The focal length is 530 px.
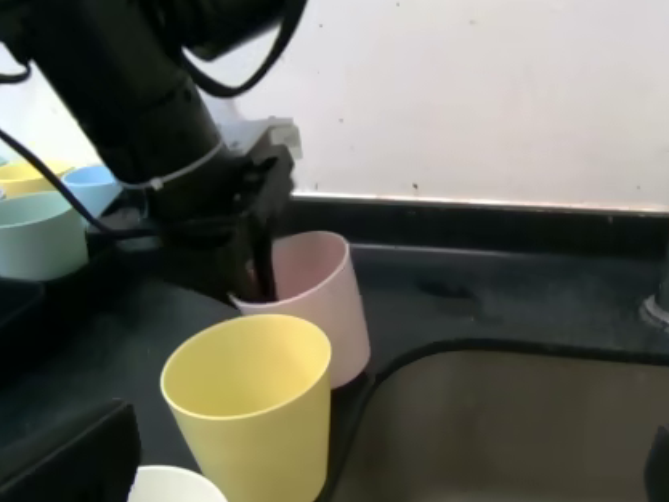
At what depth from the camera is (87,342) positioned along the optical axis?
43.0 centimetres

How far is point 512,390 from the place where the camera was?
1.094ft

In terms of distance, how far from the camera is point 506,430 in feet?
1.002

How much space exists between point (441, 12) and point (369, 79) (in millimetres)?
85

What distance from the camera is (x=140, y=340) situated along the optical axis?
425 millimetres

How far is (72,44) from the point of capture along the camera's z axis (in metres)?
0.221

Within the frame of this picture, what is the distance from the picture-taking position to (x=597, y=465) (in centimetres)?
27.7

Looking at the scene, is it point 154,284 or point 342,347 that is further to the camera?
point 154,284

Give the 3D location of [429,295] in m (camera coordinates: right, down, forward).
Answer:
(0.082, 0.039, 0.444)

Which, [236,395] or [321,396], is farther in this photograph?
[236,395]

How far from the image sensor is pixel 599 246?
464mm

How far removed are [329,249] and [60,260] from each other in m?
0.244

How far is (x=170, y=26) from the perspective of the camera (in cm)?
24.3

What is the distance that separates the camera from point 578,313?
1.310 feet

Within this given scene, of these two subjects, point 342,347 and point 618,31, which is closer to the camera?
point 342,347

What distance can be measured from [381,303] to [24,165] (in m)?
0.410

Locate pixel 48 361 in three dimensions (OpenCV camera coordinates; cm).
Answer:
(-21.0, 8.3, 41.3)

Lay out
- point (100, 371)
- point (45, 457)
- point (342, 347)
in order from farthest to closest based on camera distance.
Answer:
point (100, 371) > point (342, 347) > point (45, 457)

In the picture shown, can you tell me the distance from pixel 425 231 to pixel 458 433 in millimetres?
239

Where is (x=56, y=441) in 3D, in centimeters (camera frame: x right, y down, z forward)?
(-4.1, 2.8, 8.2)

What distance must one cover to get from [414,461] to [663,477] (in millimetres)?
221

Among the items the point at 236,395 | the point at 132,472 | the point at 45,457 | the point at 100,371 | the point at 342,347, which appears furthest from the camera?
the point at 100,371

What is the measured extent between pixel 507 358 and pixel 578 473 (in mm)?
101
